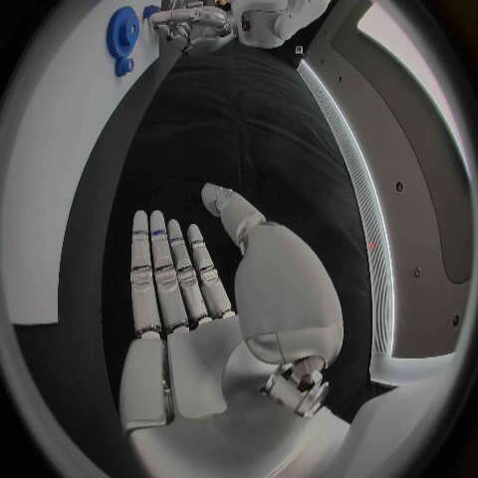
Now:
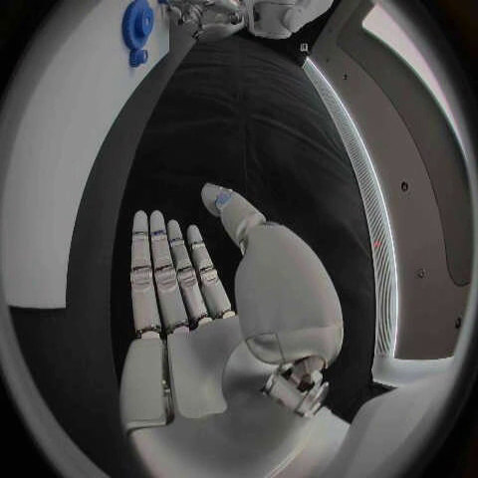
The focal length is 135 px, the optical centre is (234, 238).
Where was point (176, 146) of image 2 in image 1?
[170, 151]
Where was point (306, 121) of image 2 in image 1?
[300, 123]
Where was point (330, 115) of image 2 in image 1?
[324, 116]
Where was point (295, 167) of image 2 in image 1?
[289, 170]
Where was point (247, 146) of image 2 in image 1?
[241, 150]
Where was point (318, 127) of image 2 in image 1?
[312, 129]
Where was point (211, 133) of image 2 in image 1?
[205, 137]
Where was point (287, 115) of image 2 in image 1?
[281, 117]
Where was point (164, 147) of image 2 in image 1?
[158, 152]
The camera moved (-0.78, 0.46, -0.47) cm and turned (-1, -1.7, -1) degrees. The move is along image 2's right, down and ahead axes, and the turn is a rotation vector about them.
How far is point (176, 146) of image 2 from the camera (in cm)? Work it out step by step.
Same point in image 1: (170, 151)
Lens distortion: too large to triangulate
Depth by eye ≈ 59.8 cm
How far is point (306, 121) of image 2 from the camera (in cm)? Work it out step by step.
Same point in image 1: (300, 123)
Lens distortion: too large to triangulate
Depth by eye ≈ 97.4 cm
